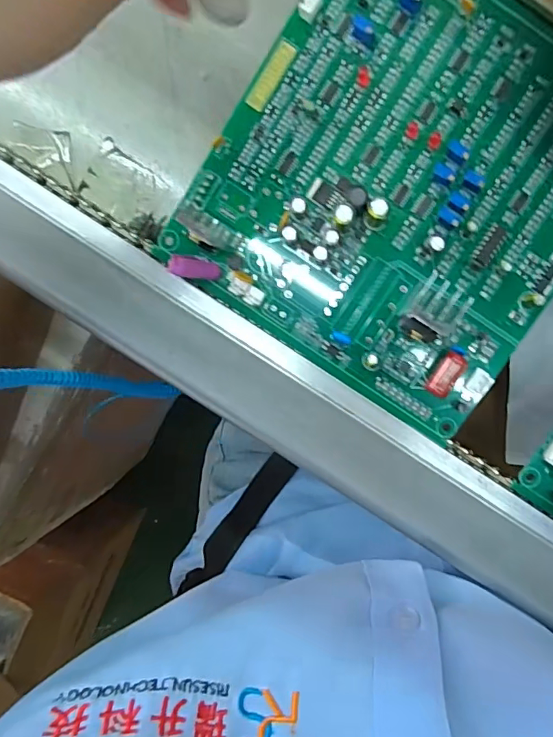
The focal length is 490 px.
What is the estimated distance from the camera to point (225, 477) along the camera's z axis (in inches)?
16.88

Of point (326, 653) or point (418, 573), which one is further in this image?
point (418, 573)

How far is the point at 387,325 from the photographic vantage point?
0.788 feet

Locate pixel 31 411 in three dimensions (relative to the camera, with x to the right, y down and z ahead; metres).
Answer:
(-0.251, 0.045, 0.531)

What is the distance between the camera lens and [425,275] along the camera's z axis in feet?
0.77

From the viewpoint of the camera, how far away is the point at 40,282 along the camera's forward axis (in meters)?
0.25

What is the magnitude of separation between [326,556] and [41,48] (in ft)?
0.94

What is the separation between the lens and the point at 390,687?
0.18 meters

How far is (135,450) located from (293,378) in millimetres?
827

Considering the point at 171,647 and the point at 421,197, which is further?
the point at 421,197

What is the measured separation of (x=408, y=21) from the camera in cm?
22.9

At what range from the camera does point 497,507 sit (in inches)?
9.06

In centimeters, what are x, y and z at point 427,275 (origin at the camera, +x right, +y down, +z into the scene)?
(7.5, -4.5, 23.5)

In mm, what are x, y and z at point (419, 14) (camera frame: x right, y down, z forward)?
(67, -163, 228)

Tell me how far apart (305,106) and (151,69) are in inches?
6.66

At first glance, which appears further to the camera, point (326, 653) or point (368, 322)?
point (368, 322)

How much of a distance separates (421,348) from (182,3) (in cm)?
16.5

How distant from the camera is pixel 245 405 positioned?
0.798 ft

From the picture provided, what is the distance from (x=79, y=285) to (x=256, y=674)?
0.19 m

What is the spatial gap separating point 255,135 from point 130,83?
165mm

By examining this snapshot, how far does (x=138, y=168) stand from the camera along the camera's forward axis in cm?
35.9
